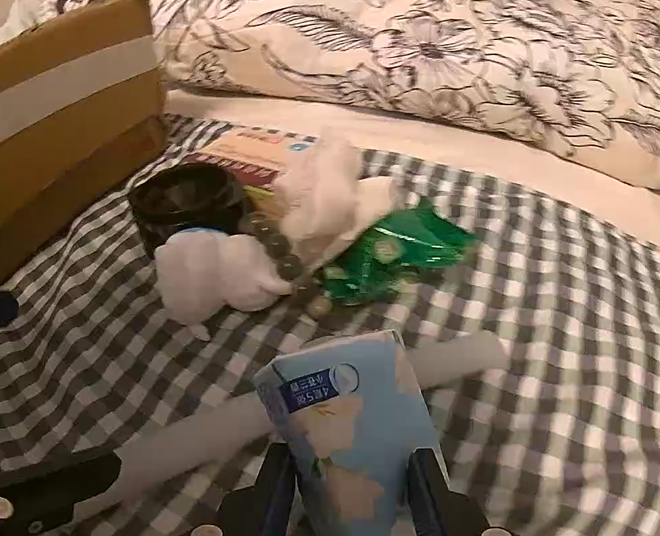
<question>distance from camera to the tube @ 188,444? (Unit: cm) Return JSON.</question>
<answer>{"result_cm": 15}</answer>
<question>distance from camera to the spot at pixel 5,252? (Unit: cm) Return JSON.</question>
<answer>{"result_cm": 22}</answer>
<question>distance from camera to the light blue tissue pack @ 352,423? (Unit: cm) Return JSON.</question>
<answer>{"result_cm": 11}</answer>
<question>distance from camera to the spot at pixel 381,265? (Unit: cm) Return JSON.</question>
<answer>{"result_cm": 20}</answer>
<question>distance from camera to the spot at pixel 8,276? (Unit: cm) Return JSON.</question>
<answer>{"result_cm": 23}</answer>
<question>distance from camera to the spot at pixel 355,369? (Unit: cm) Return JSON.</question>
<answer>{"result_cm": 11}</answer>
